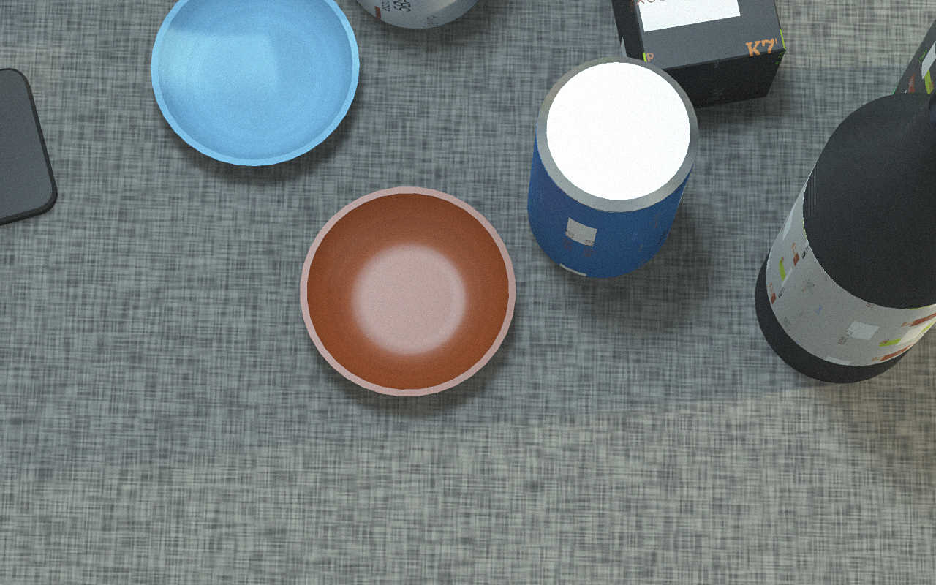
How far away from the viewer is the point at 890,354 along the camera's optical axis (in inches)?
40.21

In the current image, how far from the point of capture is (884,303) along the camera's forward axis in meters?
0.924

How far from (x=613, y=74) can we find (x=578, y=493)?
196mm

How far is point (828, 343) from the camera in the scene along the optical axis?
101.0 centimetres

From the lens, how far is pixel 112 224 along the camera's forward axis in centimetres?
108.9

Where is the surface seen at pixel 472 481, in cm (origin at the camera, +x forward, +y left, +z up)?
(106.4, -0.2, -8.4)

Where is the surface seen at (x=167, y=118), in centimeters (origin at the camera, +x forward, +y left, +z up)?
(107.9, 13.5, 7.8)

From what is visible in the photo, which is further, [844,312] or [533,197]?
[533,197]

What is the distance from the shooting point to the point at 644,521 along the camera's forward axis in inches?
41.75

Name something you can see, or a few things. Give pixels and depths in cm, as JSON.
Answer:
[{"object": "can", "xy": [610, 165], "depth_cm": 97.1}]

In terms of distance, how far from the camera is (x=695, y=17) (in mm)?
1043

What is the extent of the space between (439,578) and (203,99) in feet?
0.798

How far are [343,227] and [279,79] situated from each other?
3.16 inches

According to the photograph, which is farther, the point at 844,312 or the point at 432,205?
the point at 432,205

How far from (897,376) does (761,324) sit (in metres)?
0.065

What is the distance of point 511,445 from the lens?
42.03 inches

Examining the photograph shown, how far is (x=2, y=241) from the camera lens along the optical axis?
1.087 metres

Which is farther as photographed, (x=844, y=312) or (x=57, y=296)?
(x=57, y=296)
